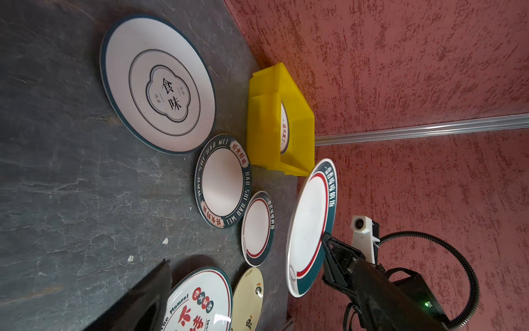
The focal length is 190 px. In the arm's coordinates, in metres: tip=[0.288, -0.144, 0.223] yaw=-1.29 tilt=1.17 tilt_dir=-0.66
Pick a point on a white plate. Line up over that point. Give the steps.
White plate: pixel (155, 75)
Spot straight below the gripper: (75, 229)
Error right in the image ≈ 0.067 m
Error up in the image ≈ 0.190 m
Image right, in the arm's axes = (cos(yaw), sin(yaw)) = (cos(-1.29), sin(-1.29)) = (0.277, -0.961)
Image up, in the arm's axes = (-sin(yaw), cos(yaw)) = (0.961, 0.277)
Move = error right × image right + error up × image up = 0.067 × (0.277, -0.961) + 0.190 × (0.961, 0.277) = (0.201, -0.012) m
New position = tip + move = (0.288, -0.144) + (0.201, -0.012) = (0.489, -0.156) m
Length of the move = √(0.201² + (-0.012)²) = 0.201 m
Lined up already (within 0.02 m)? 0.201 ≥ 0.02, so no
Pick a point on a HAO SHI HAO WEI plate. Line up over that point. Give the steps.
HAO SHI HAO WEI plate: pixel (223, 173)
Spot straight below the gripper: (75, 229)
Error right in the image ≈ 0.224 m
Error up in the image ≈ 0.068 m
Image right, in the arm's axes = (cos(yaw), sin(yaw)) = (cos(-1.29), sin(-1.29)) = (0.277, -0.961)
Image up, in the arm's axes = (-sin(yaw), cos(yaw)) = (0.961, 0.277)
Move = error right × image right + error up × image up = 0.224 × (0.277, -0.961) + 0.068 × (0.961, 0.277) = (0.127, -0.196) m
New position = tip + move = (0.288, -0.144) + (0.127, -0.196) = (0.415, -0.340) m
Length of the move = √(0.127² + (-0.196)²) = 0.234 m
Lined up already (within 0.02 m)? 0.234 ≥ 0.02, so no
